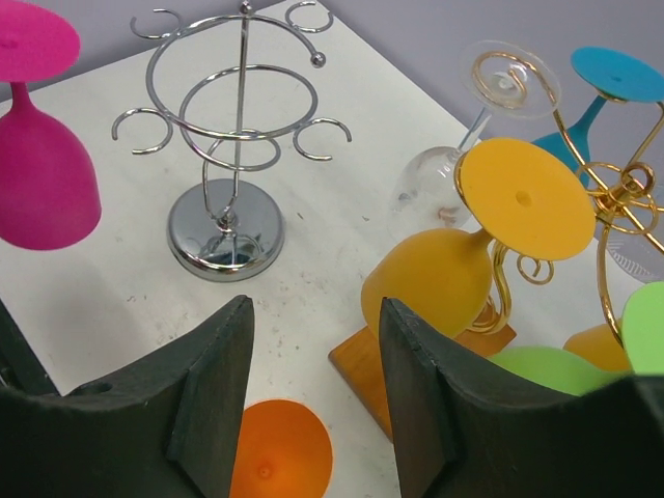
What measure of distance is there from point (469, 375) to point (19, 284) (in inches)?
22.13

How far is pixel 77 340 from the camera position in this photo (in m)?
0.480

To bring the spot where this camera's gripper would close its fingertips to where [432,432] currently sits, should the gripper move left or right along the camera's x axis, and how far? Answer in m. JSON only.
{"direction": "right", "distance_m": 0.023}

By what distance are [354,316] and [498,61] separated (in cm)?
34.5

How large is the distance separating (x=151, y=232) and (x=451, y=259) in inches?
16.18

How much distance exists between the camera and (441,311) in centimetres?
29.7

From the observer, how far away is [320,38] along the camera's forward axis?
0.816 metres

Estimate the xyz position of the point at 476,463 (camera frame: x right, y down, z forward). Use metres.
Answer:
(0.019, 0.028, 0.059)

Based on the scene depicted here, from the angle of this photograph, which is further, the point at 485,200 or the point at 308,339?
the point at 308,339

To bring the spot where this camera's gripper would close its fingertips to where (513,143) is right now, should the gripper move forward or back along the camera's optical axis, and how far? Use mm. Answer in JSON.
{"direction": "forward", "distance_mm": 96}

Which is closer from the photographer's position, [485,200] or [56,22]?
[485,200]

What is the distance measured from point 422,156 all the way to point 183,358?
31.6cm

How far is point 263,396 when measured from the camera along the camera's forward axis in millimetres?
489

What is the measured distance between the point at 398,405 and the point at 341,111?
26.57 inches

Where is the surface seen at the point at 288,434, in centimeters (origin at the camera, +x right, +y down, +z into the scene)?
(-3.4, 14.8, 35.9)

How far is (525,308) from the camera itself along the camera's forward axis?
612mm

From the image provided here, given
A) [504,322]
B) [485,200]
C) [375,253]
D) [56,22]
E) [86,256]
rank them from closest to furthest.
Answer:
[485,200]
[56,22]
[504,322]
[86,256]
[375,253]

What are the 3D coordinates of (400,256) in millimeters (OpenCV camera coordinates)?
(48, 5, 316)

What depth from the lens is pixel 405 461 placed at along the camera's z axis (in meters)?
0.105

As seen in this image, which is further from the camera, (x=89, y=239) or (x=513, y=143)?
(x=89, y=239)

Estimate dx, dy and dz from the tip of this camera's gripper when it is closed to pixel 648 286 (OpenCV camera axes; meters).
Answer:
(0.156, 0.000, 0.065)

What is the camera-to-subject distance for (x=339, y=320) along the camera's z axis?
1.812ft

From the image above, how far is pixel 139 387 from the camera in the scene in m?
0.072

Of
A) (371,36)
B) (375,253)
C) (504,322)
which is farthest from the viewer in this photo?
(371,36)

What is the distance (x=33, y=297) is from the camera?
1.622 feet

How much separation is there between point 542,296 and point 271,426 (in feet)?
1.444

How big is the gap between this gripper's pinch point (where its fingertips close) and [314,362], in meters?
0.387
